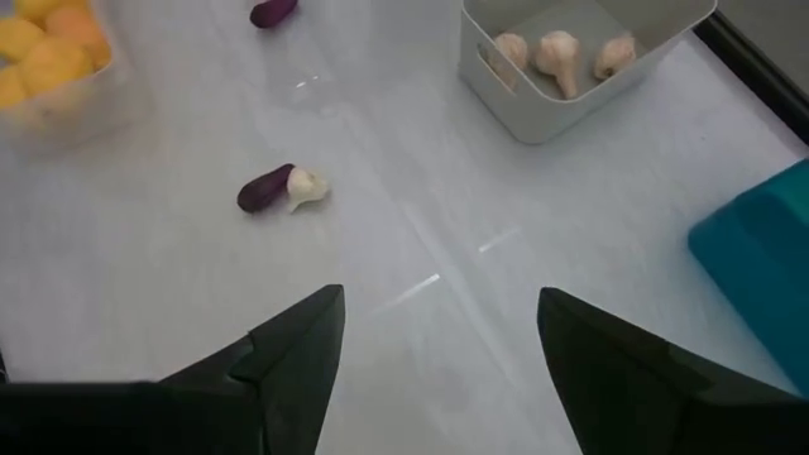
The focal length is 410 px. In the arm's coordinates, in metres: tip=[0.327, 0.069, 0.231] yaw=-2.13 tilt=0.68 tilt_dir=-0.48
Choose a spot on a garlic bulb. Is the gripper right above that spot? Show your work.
Garlic bulb: at (554, 54)
Where the gripper would land: (436, 343)
Error right in the image ≈ 0.113 m
Error up in the image ≈ 0.256 m
Image right, in the arm's axes = (cos(yaw), sin(yaw)) = (cos(-2.13), sin(-2.13)) = (-0.531, -0.848)
Image up, in the arm's axes = (-sin(yaw), cos(yaw)) = (0.848, -0.531)
Move = error right × image right + error up × image up = 0.113 × (-0.531, -0.848) + 0.256 × (0.848, -0.531) = (0.157, -0.232) m
Target = tip + move = (0.327, 0.069) + (0.157, -0.232) = (0.484, -0.163) m
Distance to move = √(0.157² + (-0.232)²) = 0.280 m
Lined up (within 0.02 m)? 0.280 ≥ 0.02, so no
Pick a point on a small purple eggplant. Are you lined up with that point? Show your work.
Small purple eggplant: at (259, 194)
Where the gripper would land: (436, 343)
Error right in the image ≈ -0.150 m
Error up in the image ≈ 0.121 m
Image right, in the arm's axes = (cos(yaw), sin(yaw)) = (cos(-2.13), sin(-2.13)) = (-0.531, -0.848)
Image up, in the arm's axes = (-sin(yaw), cos(yaw)) = (0.848, -0.531)
Move = error right × image right + error up × image up = -0.150 × (-0.531, -0.848) + 0.121 × (0.848, -0.531) = (0.182, 0.063) m
Target = tip + move = (0.327, 0.069) + (0.182, 0.063) = (0.509, 0.132) m
Distance to move = √(0.182² + 0.063²) = 0.193 m
Lined up (within 0.02 m)? 0.193 ≥ 0.02, so no
